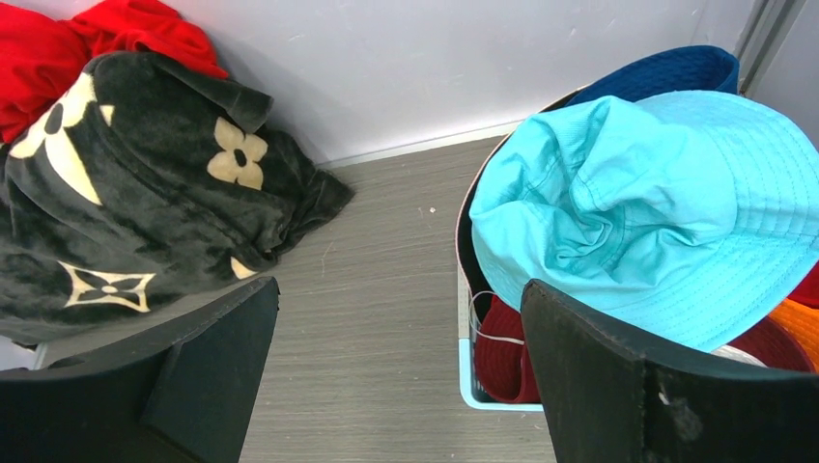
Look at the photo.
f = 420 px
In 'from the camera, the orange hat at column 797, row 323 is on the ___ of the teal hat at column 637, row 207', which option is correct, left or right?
right
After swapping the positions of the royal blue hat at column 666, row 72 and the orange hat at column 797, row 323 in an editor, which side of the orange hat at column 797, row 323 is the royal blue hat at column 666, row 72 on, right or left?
right
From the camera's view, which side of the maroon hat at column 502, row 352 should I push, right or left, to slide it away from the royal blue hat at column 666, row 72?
right
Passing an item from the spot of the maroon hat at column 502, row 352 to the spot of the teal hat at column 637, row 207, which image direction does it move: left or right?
right
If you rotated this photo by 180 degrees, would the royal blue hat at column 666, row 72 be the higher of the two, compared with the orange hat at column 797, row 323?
no
